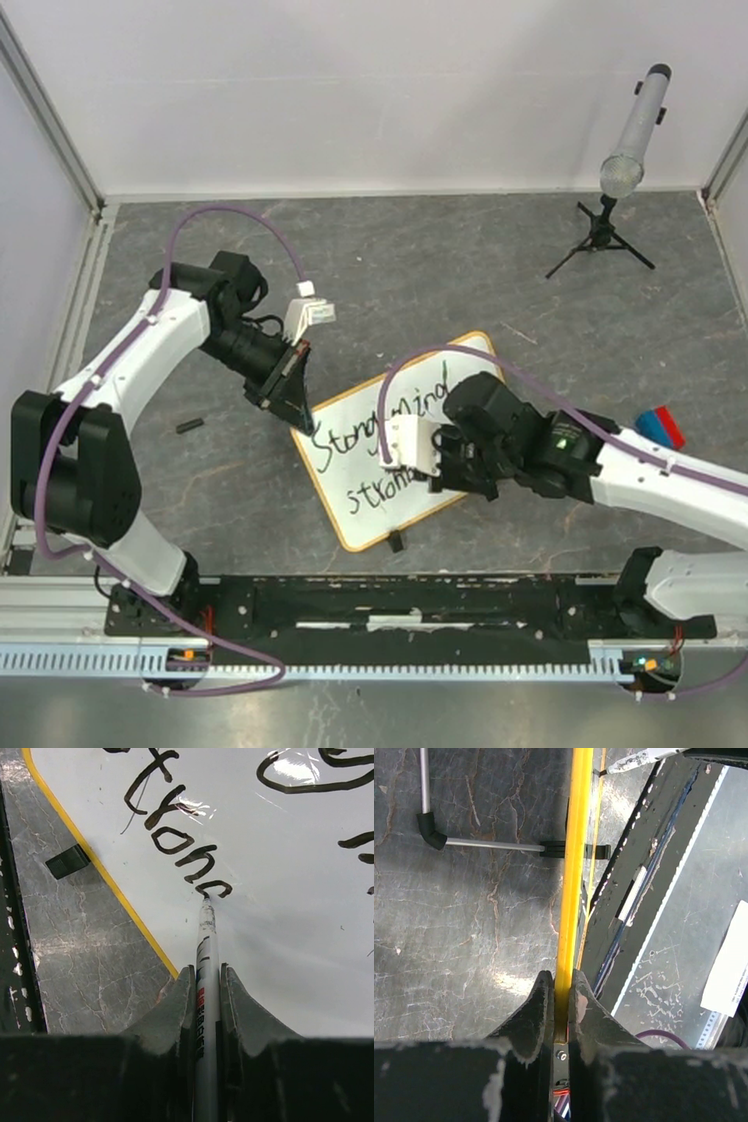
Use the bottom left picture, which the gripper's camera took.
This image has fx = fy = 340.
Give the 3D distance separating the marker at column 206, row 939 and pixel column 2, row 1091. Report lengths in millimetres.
128 mm or so.

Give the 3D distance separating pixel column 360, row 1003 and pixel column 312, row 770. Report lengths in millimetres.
120 mm or so.

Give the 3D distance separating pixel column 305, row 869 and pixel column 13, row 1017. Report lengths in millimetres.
221 mm or so.

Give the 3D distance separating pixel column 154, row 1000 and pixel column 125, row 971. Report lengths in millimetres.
31 mm or so.

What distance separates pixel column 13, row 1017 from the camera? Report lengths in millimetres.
It's roughly 249 mm from the lens.

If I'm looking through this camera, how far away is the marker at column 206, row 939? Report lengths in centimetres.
Its depth is about 15.7 cm.

